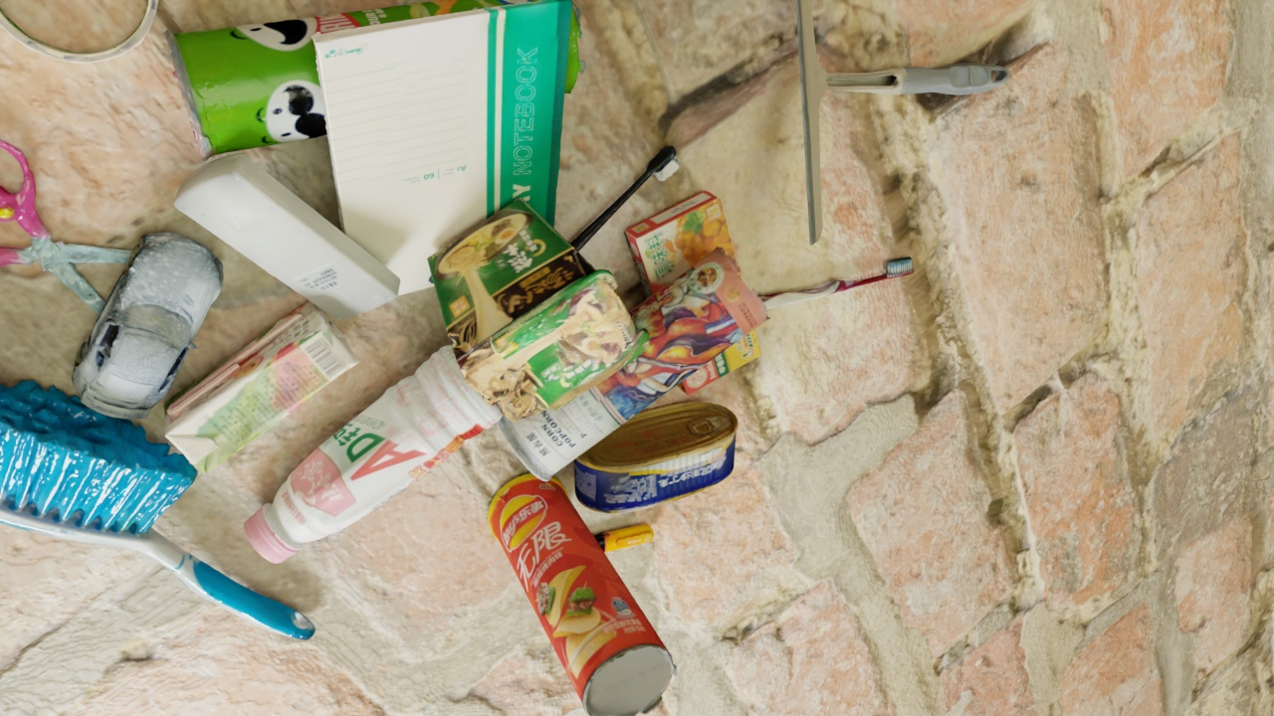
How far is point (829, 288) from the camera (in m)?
0.813
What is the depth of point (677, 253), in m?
0.738
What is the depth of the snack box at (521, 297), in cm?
62.4
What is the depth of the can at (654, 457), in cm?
77.0
